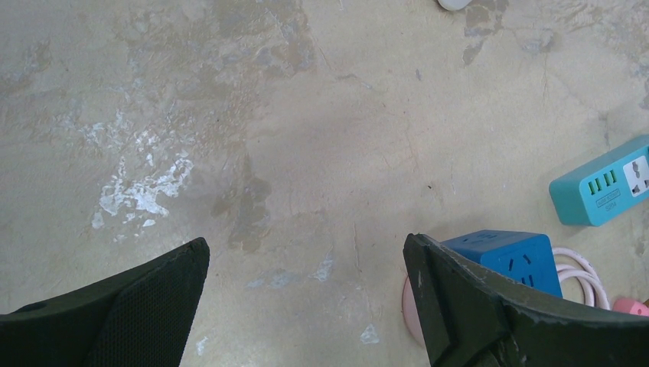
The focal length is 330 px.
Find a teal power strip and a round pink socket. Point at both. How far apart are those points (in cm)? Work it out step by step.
Teal power strip: at (598, 190), depth ≈ 31.3 cm
Round pink socket: at (406, 309), depth ≈ 28.5 cm
Offset in the image plane ≈ 21.7 cm
Depth offset = 31.3 - 28.5 = 2.8 cm
Total distance = √(offset in the image plane² + depth offset²) = √(21.7² + 2.8²) = 21.9 cm
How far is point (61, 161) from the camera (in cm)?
22.5
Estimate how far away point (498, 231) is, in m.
0.27
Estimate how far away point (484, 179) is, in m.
0.31
